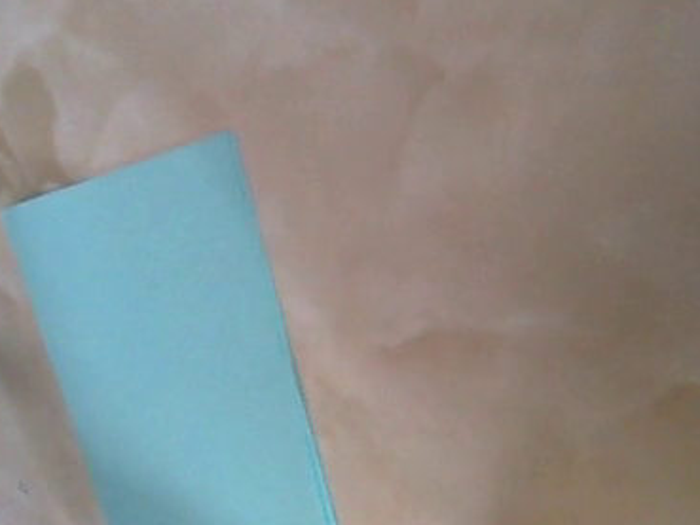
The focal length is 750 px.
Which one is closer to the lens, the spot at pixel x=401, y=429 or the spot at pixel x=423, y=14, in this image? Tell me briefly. The spot at pixel x=423, y=14 is in front.
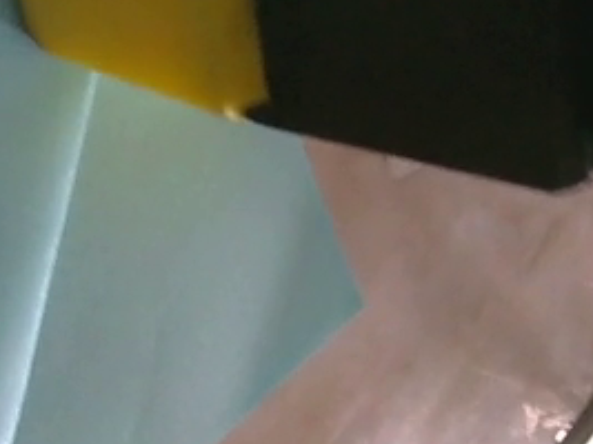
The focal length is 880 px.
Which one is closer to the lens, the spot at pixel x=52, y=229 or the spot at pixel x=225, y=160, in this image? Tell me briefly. The spot at pixel x=52, y=229 is in front.
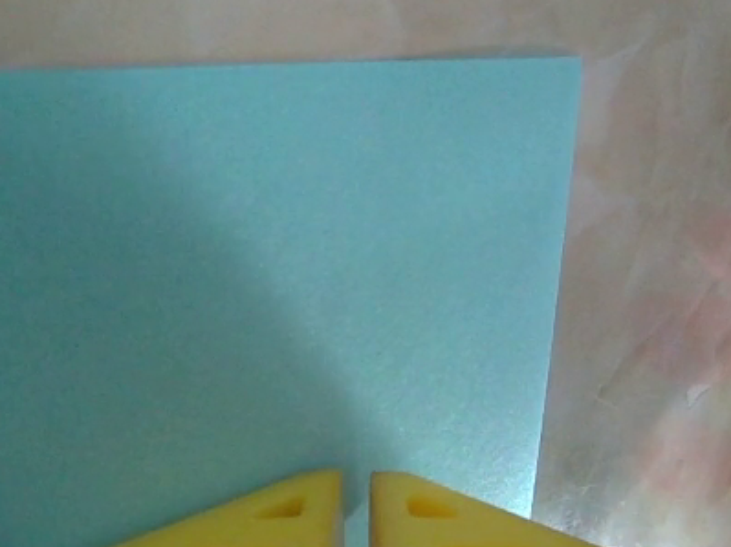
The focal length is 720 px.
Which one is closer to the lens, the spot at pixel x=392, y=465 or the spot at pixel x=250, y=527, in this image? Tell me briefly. The spot at pixel x=250, y=527 is in front.
